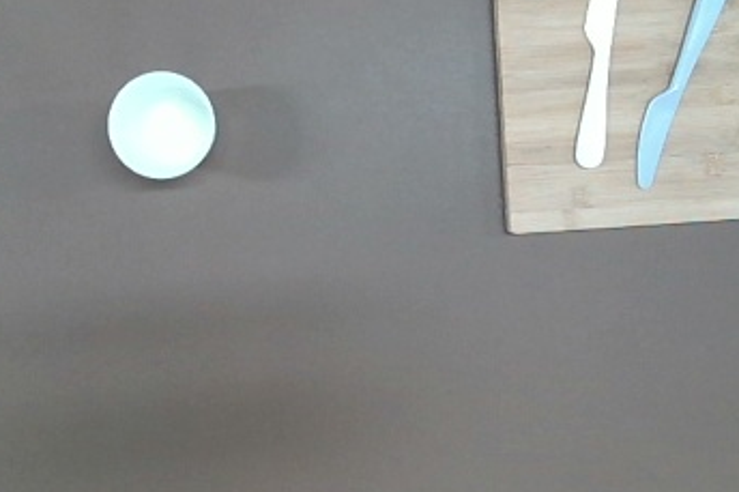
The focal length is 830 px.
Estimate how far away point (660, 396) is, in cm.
69.2
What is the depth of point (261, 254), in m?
0.684
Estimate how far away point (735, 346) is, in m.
0.689
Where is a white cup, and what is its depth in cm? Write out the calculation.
Position in the image: (160, 114)
Edges: (123, 87), (199, 162)
Span in pixels = √((199 − 123)² + (162 − 87)²) = 107 px
Physical span ≈ 7.7 cm
Distance = focal length × physical span / span in pixels = 830 × 7.7 / 107 = 59.7 cm
